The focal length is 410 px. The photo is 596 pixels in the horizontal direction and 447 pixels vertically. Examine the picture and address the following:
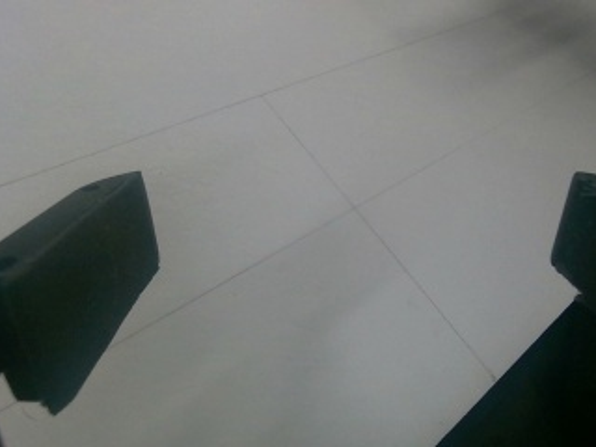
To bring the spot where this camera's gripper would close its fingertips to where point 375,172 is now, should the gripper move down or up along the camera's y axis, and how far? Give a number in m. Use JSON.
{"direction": "up", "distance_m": 0.025}

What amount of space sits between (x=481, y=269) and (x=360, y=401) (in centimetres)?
9.8

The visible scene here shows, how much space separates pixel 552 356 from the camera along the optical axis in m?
0.190

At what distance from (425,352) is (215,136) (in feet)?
0.513

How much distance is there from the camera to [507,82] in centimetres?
29.5

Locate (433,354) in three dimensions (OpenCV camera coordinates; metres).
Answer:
(0.063, 0.061, 0.183)

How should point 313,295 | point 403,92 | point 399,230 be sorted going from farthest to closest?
point 403,92 > point 399,230 > point 313,295

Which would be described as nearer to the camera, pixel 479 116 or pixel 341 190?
pixel 341 190

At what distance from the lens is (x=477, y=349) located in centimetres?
18.7

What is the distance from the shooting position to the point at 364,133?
0.245 m

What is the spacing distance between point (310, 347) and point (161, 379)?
6.1 cm

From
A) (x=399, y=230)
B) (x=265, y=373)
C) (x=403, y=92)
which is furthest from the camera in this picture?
(x=403, y=92)

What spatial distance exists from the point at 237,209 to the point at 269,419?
0.098m

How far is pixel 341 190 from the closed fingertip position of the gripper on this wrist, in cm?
11.6

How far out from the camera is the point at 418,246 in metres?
0.211

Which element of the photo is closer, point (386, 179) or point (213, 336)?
point (213, 336)

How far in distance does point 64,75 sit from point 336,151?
0.156 meters

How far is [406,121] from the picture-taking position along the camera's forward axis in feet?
0.840

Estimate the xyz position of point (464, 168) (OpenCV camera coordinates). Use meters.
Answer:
(0.104, -0.034, 0.244)

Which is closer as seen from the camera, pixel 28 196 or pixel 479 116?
pixel 28 196

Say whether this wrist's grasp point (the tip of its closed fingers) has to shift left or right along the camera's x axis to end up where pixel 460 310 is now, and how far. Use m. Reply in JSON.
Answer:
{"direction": "right", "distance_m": 0.069}

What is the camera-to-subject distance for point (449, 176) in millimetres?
239

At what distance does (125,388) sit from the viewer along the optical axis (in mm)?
159

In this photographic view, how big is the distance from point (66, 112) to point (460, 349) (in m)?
0.233

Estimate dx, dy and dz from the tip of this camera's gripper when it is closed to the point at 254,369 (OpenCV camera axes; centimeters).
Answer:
(-3.1, 6.5, 6.2)

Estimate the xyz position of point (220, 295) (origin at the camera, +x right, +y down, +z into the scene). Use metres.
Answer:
(-0.034, 0.032, 0.183)

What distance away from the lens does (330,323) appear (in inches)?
7.23
